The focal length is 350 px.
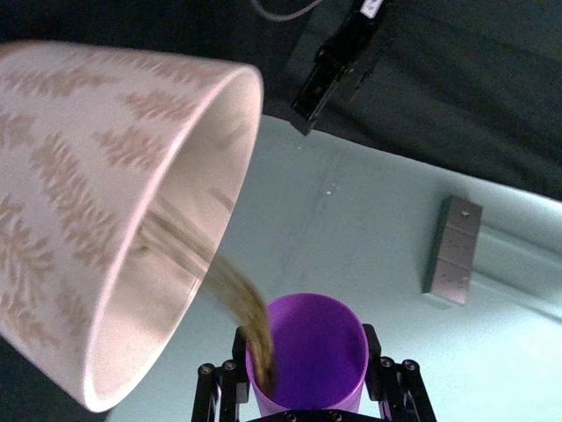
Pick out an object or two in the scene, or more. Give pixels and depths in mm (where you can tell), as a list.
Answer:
- patterned bowl (79,167): 82 mm
- cup (316,348)
- beans (230,294)

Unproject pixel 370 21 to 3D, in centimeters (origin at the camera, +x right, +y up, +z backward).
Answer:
(6.2, 13.2, -23.8)

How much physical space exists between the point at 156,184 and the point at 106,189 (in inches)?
0.46

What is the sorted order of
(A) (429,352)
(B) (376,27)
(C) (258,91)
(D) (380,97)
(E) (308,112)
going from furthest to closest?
(D) (380,97)
(A) (429,352)
(E) (308,112)
(B) (376,27)
(C) (258,91)

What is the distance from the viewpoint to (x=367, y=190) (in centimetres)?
88.0

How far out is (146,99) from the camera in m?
0.089

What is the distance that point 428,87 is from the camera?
779 mm

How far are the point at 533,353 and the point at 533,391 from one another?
0.259ft

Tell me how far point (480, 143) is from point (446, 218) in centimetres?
19.6

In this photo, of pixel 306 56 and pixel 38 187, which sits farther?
pixel 306 56

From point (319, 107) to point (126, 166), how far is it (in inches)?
8.42

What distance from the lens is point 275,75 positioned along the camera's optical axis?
0.548m

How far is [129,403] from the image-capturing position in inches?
26.56

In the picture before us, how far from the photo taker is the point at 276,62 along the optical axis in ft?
1.715

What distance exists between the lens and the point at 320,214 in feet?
2.761

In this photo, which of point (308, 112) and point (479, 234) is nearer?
point (308, 112)

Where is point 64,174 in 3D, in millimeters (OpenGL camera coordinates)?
(-52, 9, -82)

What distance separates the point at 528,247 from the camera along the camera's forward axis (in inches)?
34.25
